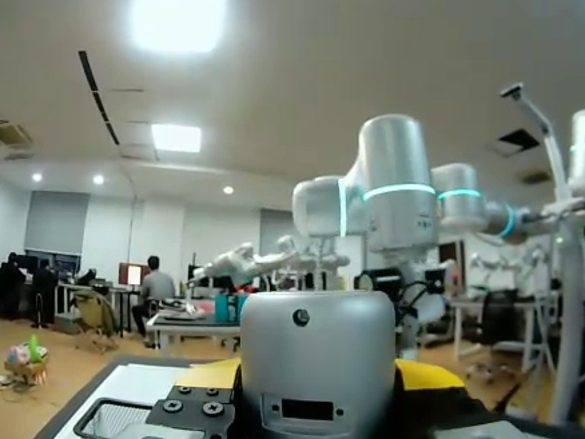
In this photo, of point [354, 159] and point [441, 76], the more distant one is point [354, 159].
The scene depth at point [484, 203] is 0.65 m.
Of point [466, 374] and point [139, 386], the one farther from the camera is point [466, 374].
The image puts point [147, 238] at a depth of 4.49 m.
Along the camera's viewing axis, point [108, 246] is 4.32 m out.
